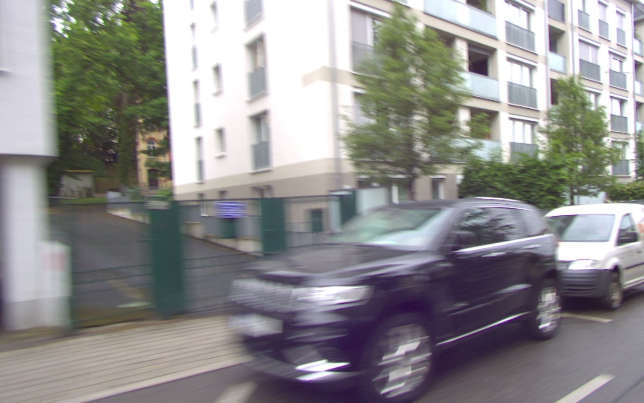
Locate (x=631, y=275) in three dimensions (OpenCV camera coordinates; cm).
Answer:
(550, 127, 742)

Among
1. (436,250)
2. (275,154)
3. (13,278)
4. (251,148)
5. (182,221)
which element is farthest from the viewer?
(251,148)

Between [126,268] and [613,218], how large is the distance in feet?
28.1

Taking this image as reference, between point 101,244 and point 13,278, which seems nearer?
point 101,244

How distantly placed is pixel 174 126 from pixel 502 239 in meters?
23.5

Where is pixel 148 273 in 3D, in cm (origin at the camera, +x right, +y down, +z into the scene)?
(-247, 99, 631)

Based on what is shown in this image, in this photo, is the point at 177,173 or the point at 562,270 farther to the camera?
the point at 177,173

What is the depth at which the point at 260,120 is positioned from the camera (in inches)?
717

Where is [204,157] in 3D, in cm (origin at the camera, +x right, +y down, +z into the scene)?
(-583, -211, 2194)

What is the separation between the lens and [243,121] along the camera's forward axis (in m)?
18.3

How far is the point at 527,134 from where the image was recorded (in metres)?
21.5

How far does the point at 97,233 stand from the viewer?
593 centimetres

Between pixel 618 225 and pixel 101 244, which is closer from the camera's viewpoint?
pixel 101 244

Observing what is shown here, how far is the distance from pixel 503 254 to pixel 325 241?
80.0 inches

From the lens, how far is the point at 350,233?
17.3 ft

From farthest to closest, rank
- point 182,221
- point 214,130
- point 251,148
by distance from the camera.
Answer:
point 214,130
point 251,148
point 182,221

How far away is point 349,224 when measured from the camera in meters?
5.55

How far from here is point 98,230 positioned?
5.90 meters

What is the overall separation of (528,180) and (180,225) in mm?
12144

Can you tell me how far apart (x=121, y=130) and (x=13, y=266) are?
3669cm

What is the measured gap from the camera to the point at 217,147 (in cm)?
2075

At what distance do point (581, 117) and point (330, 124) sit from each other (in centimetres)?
961

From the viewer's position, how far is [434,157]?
11.3 m
